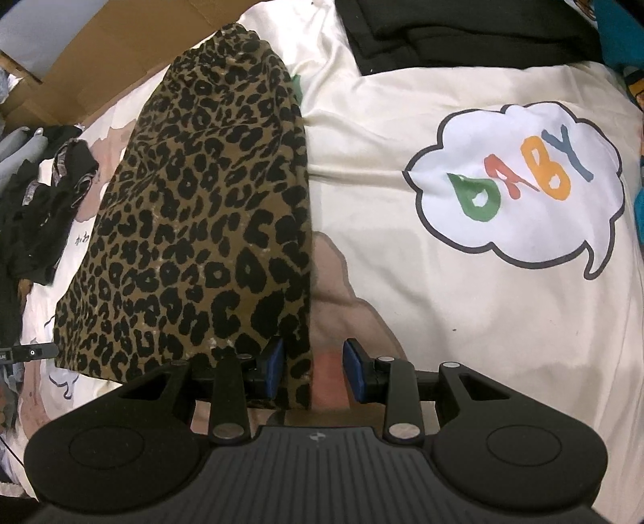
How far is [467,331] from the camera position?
0.157 meters

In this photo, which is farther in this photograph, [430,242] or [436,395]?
[430,242]

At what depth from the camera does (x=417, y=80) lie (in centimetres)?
21.0

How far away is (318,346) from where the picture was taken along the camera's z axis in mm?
189

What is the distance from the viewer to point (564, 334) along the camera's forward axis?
131 millimetres

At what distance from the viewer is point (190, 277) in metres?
0.208

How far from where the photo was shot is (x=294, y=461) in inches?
1.96

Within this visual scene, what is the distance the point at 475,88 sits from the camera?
0.618 feet

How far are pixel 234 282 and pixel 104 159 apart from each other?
0.417m

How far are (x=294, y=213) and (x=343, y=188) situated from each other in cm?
4.7

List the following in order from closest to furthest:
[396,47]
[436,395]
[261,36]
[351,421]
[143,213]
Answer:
[436,395], [351,421], [396,47], [143,213], [261,36]

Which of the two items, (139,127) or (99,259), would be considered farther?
(139,127)

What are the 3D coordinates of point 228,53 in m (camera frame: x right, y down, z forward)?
(-0.110, -0.261, 0.269)

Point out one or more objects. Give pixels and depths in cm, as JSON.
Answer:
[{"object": "leopard-print garment", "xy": [201, 222], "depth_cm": 22.3}, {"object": "word BABY", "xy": [519, 181], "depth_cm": 16.5}, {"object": "bare bedsheet", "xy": [462, 322], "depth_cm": 15.9}]

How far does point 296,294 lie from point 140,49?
0.690 meters

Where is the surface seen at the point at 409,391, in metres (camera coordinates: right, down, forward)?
(0.024, 0.032, 0.073)

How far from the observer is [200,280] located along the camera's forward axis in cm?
20.3

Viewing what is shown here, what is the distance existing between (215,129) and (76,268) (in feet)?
1.016
